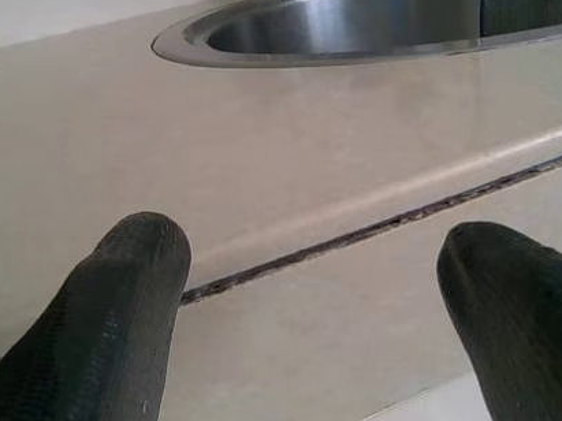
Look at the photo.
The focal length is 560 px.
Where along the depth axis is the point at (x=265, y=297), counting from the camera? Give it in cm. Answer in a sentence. The point at (x=265, y=297) has a depth from the camera of 14.9 centimetres.
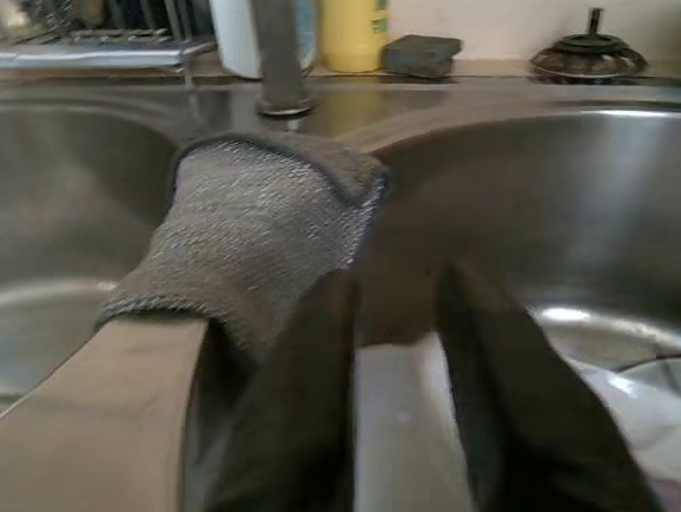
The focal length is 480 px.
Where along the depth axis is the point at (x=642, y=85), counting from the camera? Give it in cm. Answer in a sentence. The point at (x=642, y=85) has a depth from the camera of 30.1 centimetres.
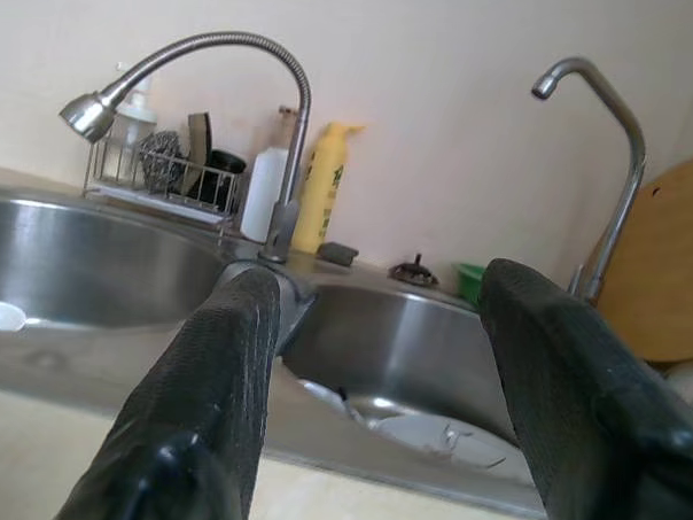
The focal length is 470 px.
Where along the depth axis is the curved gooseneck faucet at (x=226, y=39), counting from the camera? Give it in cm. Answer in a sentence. The curved gooseneck faucet at (x=226, y=39) has a depth from the camera of 49.4 centimetres.
